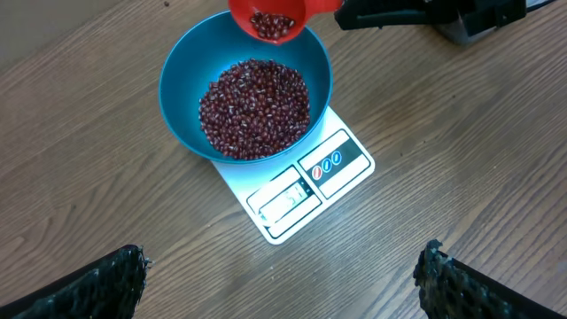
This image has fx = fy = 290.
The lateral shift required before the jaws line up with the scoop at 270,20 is 1.2 cm to the left.
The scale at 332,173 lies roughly 24.4 cm from the fingertips.
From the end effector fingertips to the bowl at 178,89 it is 26.0 cm.
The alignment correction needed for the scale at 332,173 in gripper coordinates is 5.5 cm to the right and 8.7 cm down.
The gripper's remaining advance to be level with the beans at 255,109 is 23.7 cm.
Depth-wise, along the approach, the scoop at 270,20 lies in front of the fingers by 19.5 cm.
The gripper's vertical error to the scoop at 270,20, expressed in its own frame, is 7.1 cm up.
